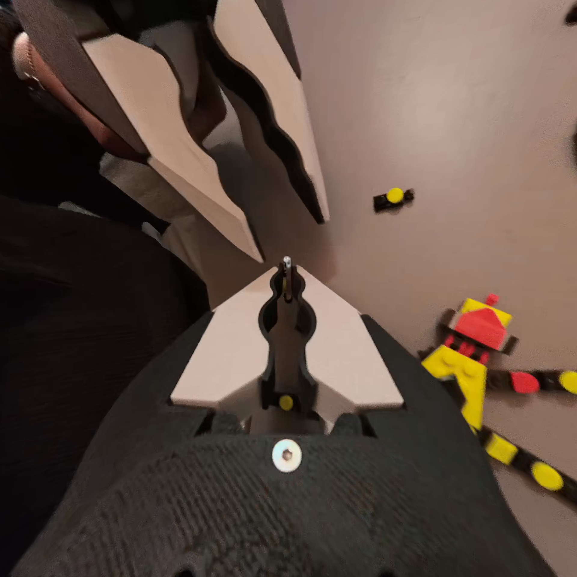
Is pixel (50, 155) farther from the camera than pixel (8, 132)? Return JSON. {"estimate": true}
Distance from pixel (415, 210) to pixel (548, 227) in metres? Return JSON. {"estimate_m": 0.056}
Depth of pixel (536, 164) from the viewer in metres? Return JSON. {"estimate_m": 0.116}
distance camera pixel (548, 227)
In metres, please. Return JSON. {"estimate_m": 0.112}
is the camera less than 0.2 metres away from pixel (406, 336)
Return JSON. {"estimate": true}
